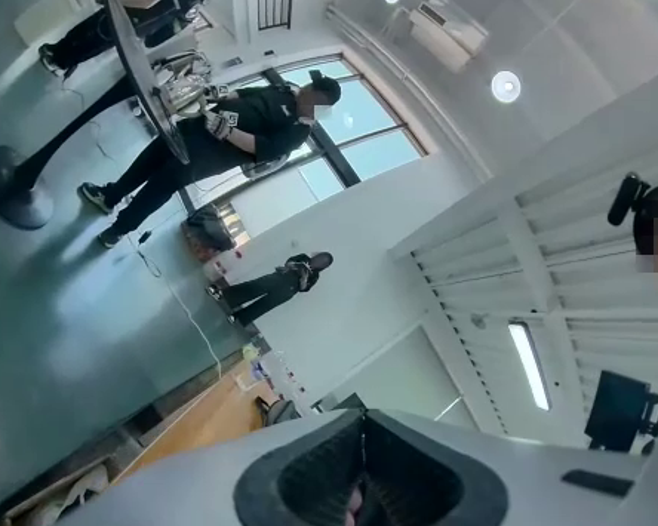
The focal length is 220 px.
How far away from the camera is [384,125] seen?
4568mm

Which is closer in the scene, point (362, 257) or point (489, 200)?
point (489, 200)

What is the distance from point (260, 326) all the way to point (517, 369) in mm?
3707

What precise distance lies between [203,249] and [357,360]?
106.78 inches

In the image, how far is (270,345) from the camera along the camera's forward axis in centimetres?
296.8

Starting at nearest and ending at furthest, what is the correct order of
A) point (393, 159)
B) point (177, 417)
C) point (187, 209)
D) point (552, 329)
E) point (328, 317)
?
point (177, 417) < point (552, 329) < point (328, 317) < point (187, 209) < point (393, 159)

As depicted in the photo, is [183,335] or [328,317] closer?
[183,335]

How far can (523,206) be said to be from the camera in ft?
4.832

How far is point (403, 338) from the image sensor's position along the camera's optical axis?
3.283m

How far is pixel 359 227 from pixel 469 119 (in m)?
3.603

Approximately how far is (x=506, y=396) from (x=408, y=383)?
176.4 centimetres

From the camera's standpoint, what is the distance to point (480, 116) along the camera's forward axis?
367.3 centimetres

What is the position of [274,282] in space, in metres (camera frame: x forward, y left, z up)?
(2.810, 0.683, -0.233)

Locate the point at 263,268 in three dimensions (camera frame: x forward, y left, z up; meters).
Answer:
(3.213, 0.949, -0.073)

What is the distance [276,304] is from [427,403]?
9.942 feet

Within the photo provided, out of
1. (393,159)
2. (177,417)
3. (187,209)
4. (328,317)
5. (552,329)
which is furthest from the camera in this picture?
(393,159)

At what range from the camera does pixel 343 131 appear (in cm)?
437.6

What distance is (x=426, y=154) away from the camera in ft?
14.583

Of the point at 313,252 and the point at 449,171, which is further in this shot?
the point at 449,171

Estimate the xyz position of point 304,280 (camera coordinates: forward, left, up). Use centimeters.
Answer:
(284.1, 31.2, -22.2)

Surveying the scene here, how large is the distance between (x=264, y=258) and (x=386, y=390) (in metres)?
2.772

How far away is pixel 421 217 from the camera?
370.7 centimetres

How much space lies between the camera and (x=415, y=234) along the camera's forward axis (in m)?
2.707
